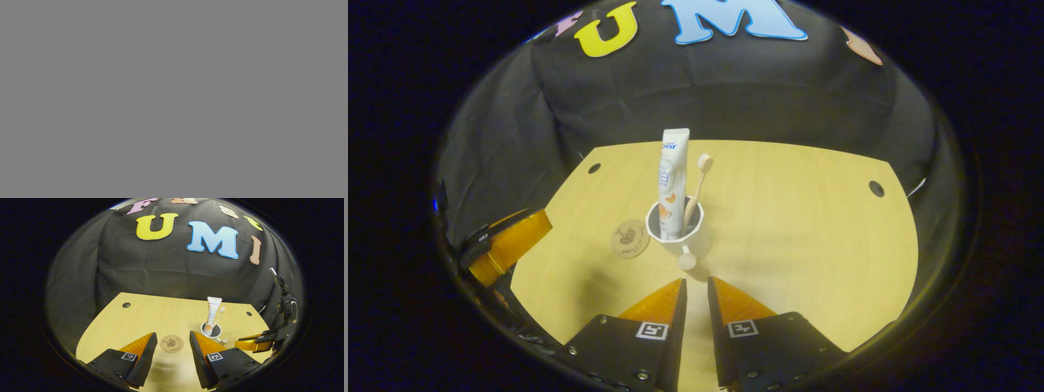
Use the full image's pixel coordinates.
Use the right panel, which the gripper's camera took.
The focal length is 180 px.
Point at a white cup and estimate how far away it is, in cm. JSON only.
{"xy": [699, 235], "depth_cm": 20.2}
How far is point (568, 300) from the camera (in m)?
0.258
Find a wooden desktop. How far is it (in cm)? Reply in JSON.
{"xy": [810, 229], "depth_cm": 25.0}
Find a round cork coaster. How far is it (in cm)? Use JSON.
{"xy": [630, 238], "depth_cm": 32.0}
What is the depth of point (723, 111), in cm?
40.9
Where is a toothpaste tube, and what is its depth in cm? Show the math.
Location: (673, 175)
Edge pixels: (658, 184), (685, 184)
Size in pixels = 685 − 658 = 27 px
True size ≈ 2.9 cm
Depth = focal length × true size / size in pixels = 180 × 2.9 / 27 = 19.3 cm
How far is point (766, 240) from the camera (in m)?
0.264
